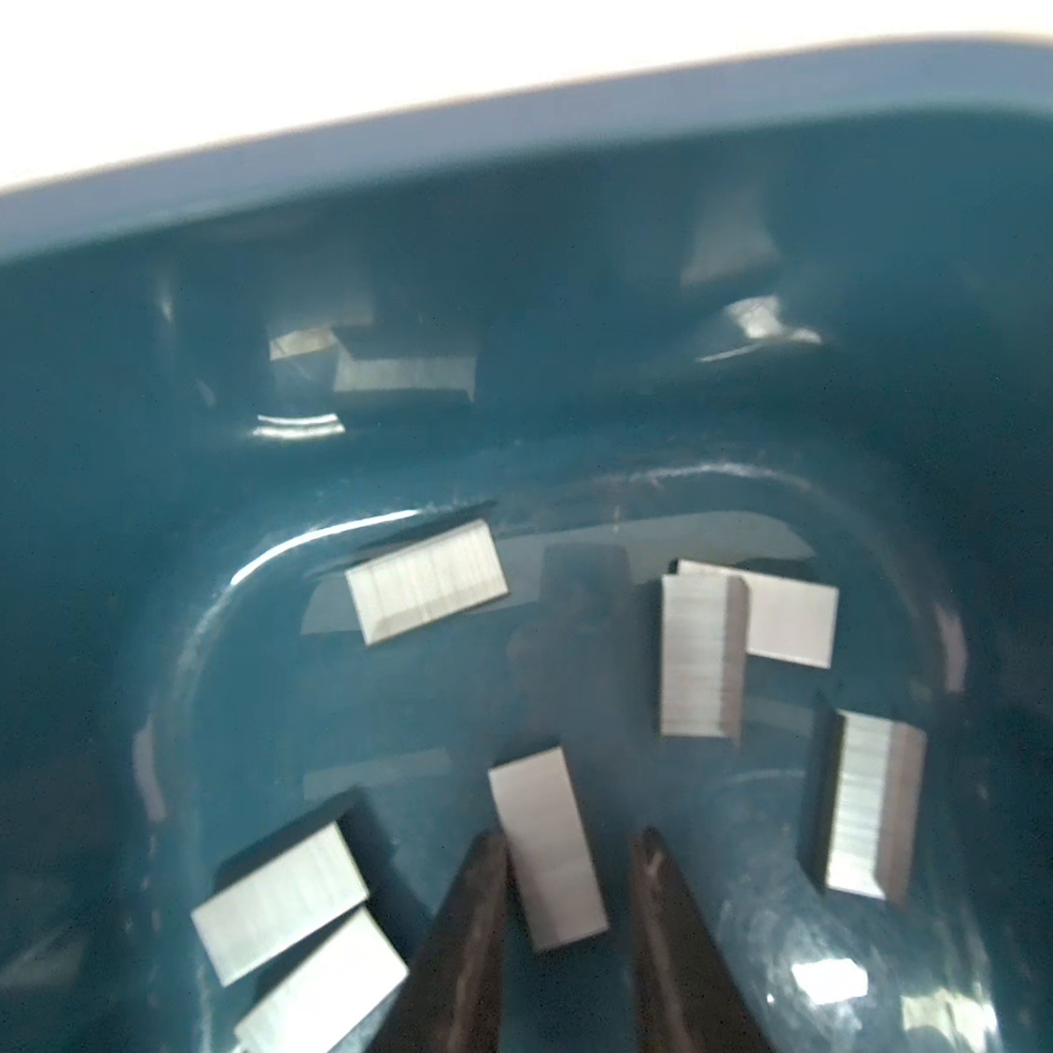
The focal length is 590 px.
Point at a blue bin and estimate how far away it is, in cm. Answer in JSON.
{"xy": [547, 128], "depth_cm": 4.3}
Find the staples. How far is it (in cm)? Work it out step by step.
Location: (428, 593)
Edge pixels: (355, 609), (498, 555)
Size in the image = sqrt((498 - 355)^2 + (609 - 555)^2) = 153 px
Actual size ≈ 2.6 cm
Distance = focal length * actual size / size in the image = 590 * 2.6 / 153 = 10.0 cm
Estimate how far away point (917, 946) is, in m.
0.095
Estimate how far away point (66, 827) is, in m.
0.086
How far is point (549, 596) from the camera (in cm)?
10.2
